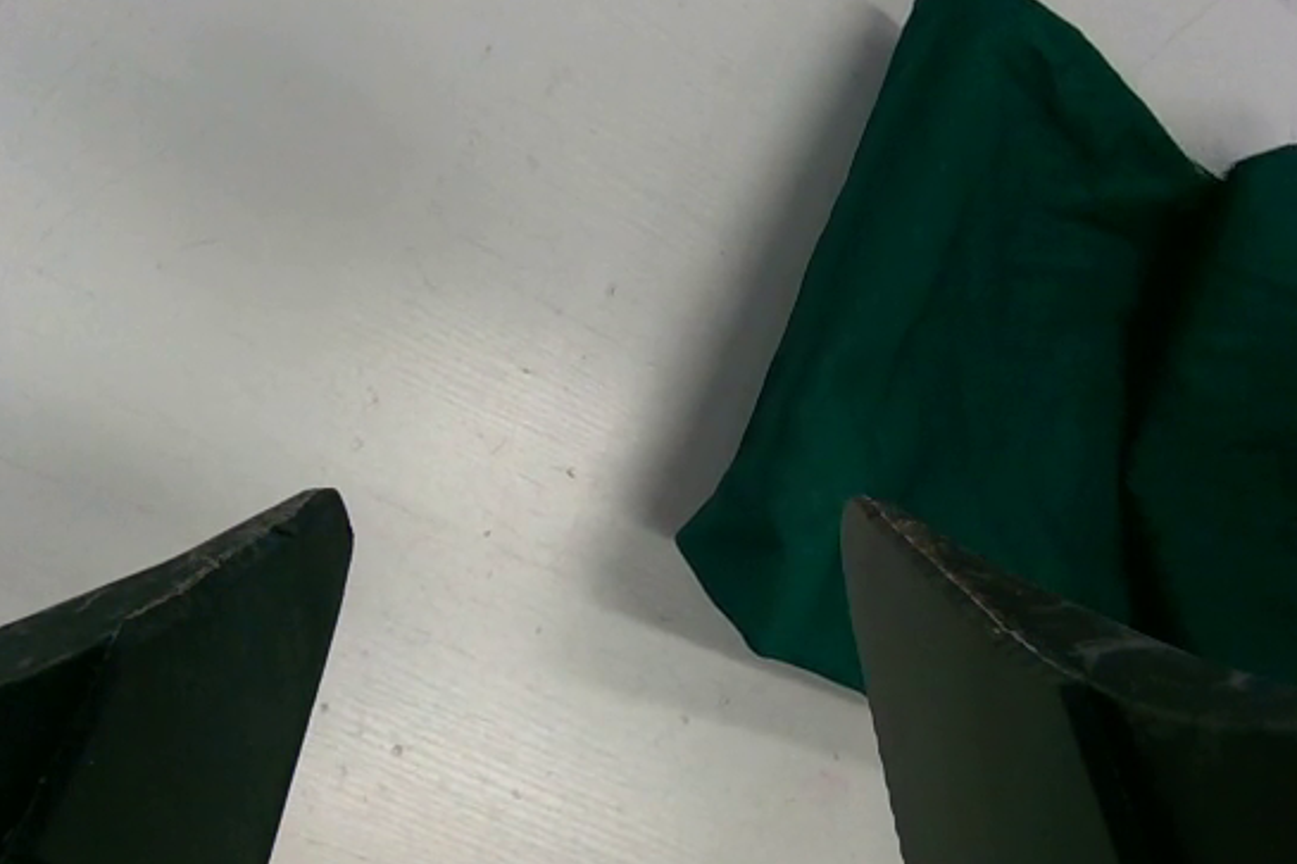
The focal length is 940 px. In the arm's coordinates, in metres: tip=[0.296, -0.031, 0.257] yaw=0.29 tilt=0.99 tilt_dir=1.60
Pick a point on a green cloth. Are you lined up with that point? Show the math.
Green cloth: at (1031, 296)
Spot straight below the gripper: (400, 484)
Offset right in the image ≈ 0.270 m
Offset up in the image ≈ 0.082 m
Image right, in the arm's axes = (cos(yaw), sin(yaw)) = (cos(0.29), sin(0.29)) = (0.958, 0.286)
Image up, in the arm's axes = (-sin(yaw), cos(yaw)) = (-0.286, 0.958)
Move = offset right × image right + offset up × image up = 0.270 × (0.958, 0.286) + 0.082 × (-0.286, 0.958) = (0.235, 0.156) m
New position = tip + move = (0.296, -0.031) + (0.235, 0.156) = (0.531, 0.125) m
Length of the move = √(0.235² + 0.156²) = 0.282 m
Lined up (within 0.02 m)? 0.282 ≥ 0.02, so no
